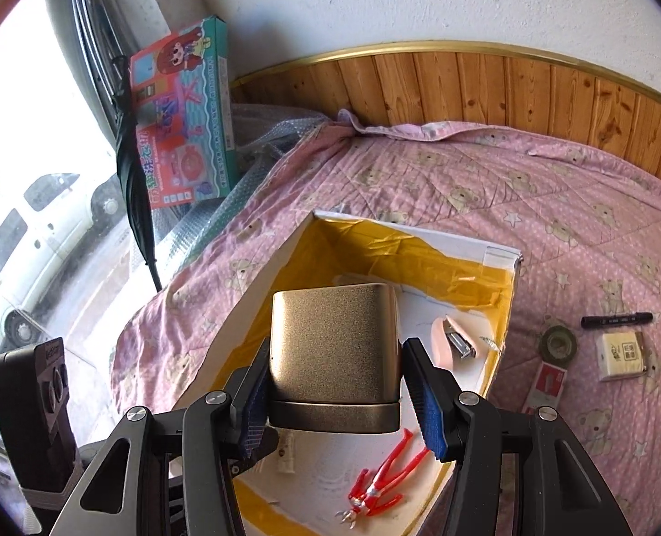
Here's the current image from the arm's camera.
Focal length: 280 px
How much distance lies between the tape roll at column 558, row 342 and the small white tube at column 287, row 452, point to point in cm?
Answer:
32.3
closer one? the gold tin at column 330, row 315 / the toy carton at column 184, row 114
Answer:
gold tin
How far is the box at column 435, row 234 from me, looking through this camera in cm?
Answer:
24.0
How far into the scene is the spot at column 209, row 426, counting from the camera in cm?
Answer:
6.3
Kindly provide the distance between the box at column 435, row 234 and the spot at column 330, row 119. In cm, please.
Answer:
52.1
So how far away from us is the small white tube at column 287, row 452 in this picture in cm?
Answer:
25.2
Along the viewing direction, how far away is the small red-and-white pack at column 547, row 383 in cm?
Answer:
20.3
